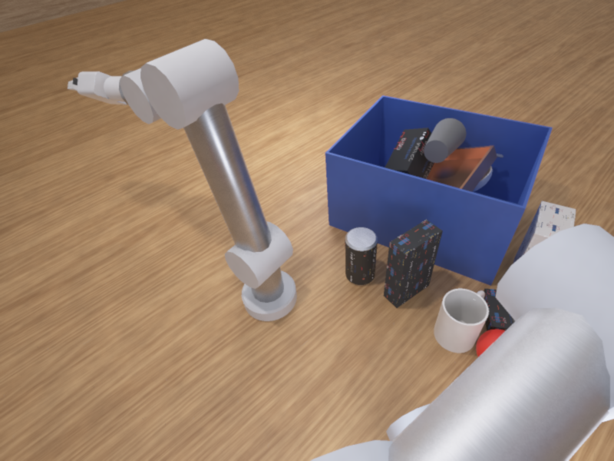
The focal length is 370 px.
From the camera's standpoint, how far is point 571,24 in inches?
72.41

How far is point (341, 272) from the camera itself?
2.789ft

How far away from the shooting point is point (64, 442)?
0.636 metres

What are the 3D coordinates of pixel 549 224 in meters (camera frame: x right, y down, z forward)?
(0.441, -0.010, 0.672)

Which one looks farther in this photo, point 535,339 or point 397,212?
point 397,212

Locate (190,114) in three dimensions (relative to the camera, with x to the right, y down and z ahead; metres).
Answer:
(-0.153, -0.152, 0.486)

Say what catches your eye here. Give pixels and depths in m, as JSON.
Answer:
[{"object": "mug", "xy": [463, 312], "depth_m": 0.718}, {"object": "box", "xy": [411, 154], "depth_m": 0.857}, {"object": "cup", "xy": [444, 140], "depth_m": 0.808}, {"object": "can", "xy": [361, 256], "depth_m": 0.747}]

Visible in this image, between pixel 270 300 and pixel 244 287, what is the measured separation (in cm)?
7.3

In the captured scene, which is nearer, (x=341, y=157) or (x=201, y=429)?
(x=201, y=429)

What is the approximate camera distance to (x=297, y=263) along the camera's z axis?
88.0 centimetres

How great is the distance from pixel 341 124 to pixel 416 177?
66.6 cm

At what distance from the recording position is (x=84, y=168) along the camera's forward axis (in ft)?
4.104

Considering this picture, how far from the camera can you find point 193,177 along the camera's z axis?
1162mm

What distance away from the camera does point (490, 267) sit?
76.2cm

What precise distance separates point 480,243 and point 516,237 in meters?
0.211

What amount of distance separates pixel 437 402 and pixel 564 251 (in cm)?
14.9

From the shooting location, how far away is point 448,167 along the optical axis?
35.54 inches

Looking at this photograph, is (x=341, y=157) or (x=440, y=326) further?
(x=341, y=157)
